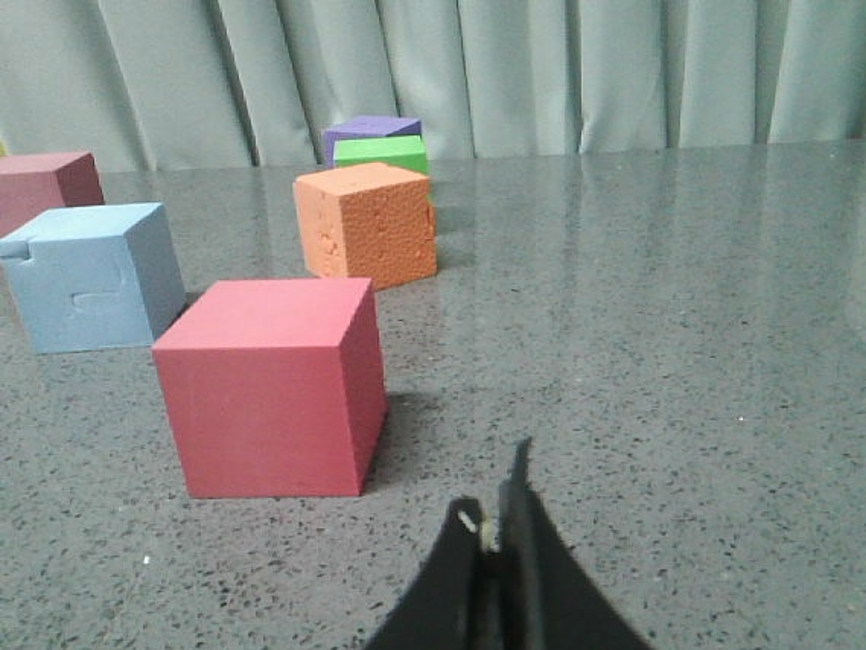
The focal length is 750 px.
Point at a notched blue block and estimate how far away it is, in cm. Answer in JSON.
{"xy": [92, 276], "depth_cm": 37.2}
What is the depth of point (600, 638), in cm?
7.5
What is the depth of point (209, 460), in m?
0.26
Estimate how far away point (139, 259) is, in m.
0.38
